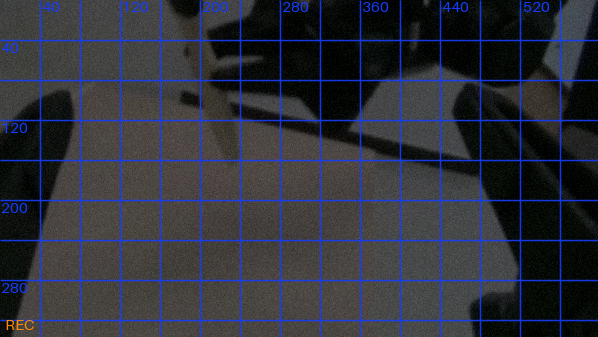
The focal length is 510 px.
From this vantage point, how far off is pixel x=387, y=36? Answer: 34.0 cm
